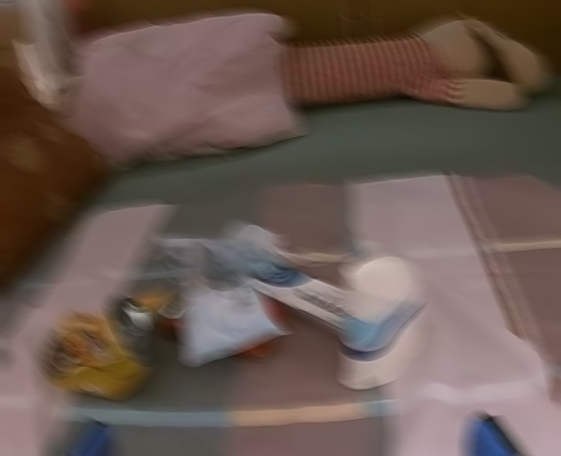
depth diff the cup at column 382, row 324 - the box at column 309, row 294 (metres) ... -0.100
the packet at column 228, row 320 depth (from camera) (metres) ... 0.358
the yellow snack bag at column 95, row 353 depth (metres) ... 0.357
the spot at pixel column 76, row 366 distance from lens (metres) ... 0.363
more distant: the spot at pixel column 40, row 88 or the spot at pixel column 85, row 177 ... spot at pixel column 40, row 88
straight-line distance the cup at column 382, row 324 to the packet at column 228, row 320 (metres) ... 0.124
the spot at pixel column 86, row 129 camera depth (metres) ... 0.866
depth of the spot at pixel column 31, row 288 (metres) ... 0.533
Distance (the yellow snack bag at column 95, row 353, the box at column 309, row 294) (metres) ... 0.200
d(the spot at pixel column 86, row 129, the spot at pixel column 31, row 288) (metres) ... 0.443
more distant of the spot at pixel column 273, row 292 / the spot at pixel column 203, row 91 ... spot at pixel column 203, row 91
